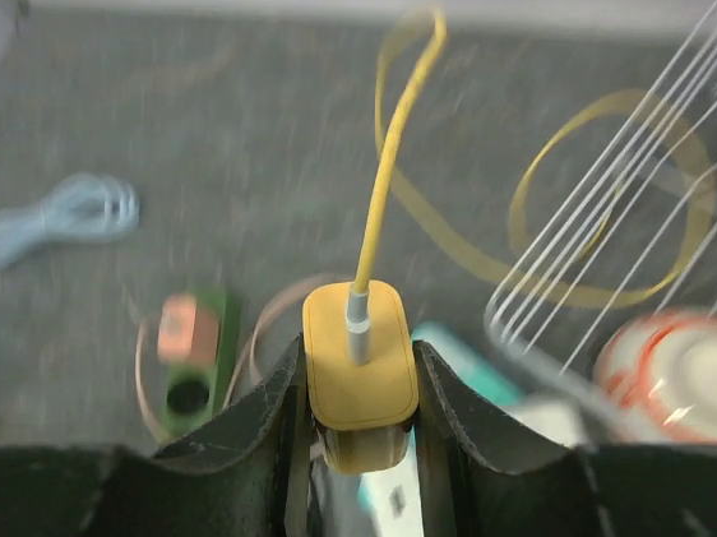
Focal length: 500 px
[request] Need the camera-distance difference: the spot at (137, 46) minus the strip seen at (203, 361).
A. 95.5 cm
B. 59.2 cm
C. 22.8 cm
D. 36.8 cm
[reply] C. 22.8 cm
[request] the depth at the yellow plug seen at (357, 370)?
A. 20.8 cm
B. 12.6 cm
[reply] B. 12.6 cm
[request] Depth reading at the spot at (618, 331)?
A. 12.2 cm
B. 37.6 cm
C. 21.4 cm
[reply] B. 37.6 cm
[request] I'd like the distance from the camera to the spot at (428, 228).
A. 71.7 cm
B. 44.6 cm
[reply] B. 44.6 cm
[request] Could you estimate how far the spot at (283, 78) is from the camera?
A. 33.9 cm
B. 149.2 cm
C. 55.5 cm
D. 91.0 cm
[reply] C. 55.5 cm
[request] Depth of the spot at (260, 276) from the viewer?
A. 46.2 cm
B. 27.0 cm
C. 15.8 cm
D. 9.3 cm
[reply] A. 46.2 cm
